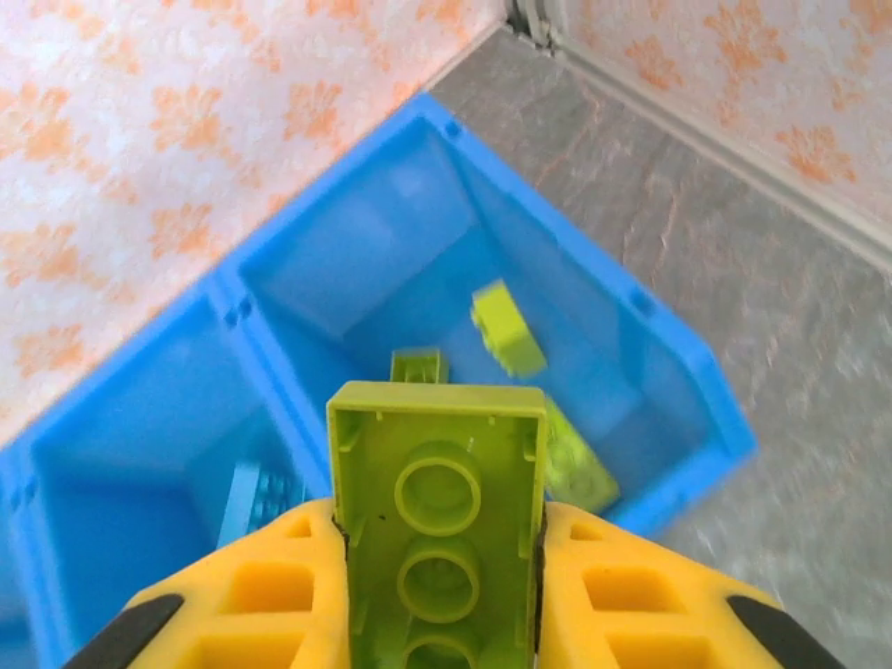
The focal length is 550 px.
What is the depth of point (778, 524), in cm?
27.2
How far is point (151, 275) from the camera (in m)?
0.449
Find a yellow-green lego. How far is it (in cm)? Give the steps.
Position in the image: (496, 317)
Edge pixels: (486, 344), (525, 322)
Apparent size = √((525 − 486)² + (344 − 322)²) = 45 px
Real size ≈ 2.3 cm
Depth = focal length × real size ÷ apparent size = 550 × 2.3 ÷ 45 = 28.1 cm
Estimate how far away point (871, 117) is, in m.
0.306
